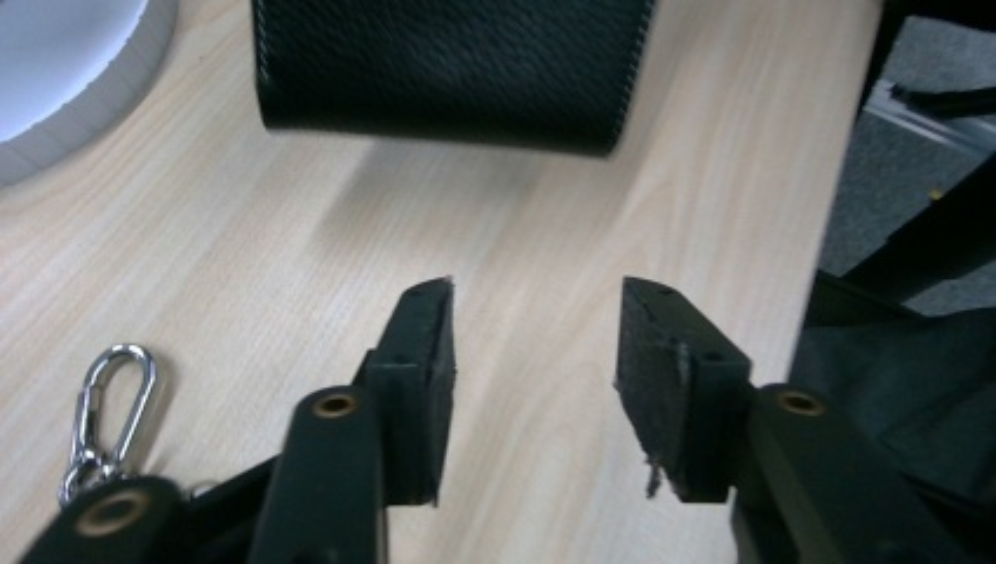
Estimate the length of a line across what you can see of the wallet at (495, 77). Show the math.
True size ≈ 9.9 cm
Endpoints: (257, 77), (635, 77)
Size in pixels = 635 - 257 = 378 px
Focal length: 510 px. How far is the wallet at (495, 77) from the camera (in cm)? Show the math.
Depth = focal length * true size / size in pixels = 510 * 9.9 / 378 = 13.4 cm
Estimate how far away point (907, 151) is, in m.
1.030
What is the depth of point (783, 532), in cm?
6.3
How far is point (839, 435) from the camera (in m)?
0.061
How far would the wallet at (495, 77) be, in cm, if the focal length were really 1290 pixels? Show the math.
Depth = focal length * true size / size in pixels = 1290 * 9.9 / 378 = 33.8 cm
